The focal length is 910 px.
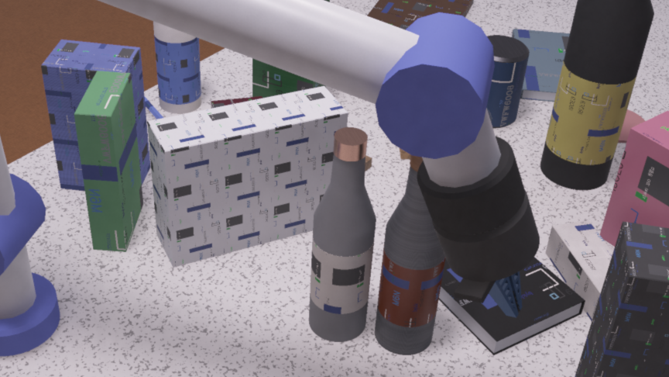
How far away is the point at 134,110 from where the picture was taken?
1008mm

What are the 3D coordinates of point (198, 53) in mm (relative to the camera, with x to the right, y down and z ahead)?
(-183, -181, 1225)

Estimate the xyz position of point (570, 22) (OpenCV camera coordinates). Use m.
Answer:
(0.402, -0.283, 1.548)

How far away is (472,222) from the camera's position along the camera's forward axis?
0.65 m

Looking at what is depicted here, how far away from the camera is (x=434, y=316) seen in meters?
0.91

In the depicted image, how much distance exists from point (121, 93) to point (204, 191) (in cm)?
13.3

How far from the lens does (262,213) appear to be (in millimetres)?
1013

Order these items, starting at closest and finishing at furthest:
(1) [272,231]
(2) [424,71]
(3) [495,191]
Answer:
1. (2) [424,71]
2. (3) [495,191]
3. (1) [272,231]

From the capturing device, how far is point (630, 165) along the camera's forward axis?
1009 millimetres

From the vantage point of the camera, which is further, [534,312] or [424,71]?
[534,312]

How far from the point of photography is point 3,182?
80.5 centimetres

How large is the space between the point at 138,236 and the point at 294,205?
18.4 cm

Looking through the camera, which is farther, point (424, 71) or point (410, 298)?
point (410, 298)

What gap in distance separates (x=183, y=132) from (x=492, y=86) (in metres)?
0.47

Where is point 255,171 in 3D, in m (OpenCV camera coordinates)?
(-0.084, -0.019, 0.974)

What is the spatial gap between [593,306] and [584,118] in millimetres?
253

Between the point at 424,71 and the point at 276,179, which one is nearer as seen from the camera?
the point at 424,71

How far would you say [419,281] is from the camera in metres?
0.85

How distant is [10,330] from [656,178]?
0.69 metres

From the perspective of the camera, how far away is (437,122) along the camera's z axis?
1.948 feet

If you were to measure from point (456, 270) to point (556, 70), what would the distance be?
0.76 meters

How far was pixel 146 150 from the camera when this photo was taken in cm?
112.2

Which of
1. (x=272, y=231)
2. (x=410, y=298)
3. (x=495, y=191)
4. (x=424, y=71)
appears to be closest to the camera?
(x=424, y=71)
